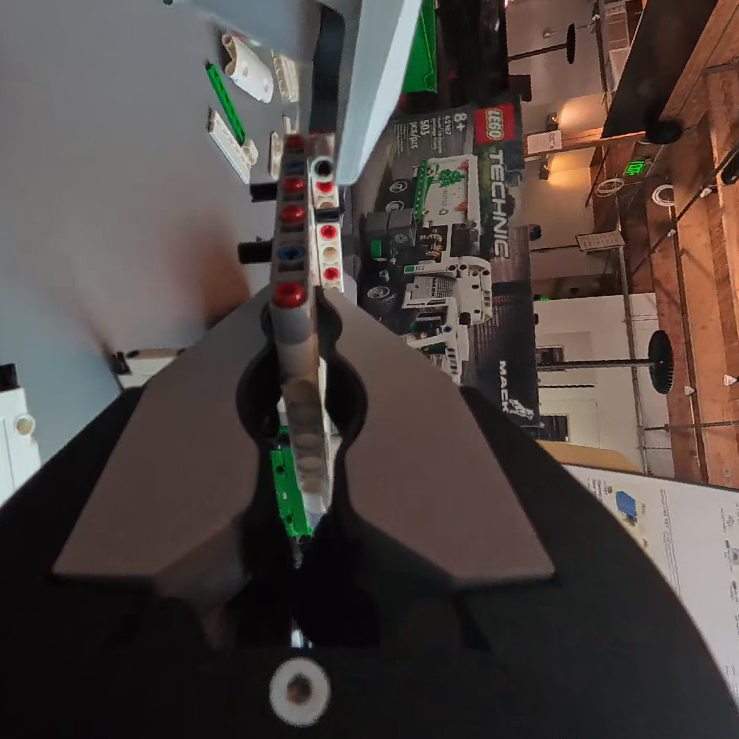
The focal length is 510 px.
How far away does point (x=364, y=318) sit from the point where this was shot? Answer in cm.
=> about 11.6 cm
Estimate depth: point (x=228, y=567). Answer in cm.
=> about 6.9 cm
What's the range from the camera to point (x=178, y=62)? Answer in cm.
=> about 25.1 cm
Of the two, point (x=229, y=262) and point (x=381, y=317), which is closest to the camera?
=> point (x=229, y=262)
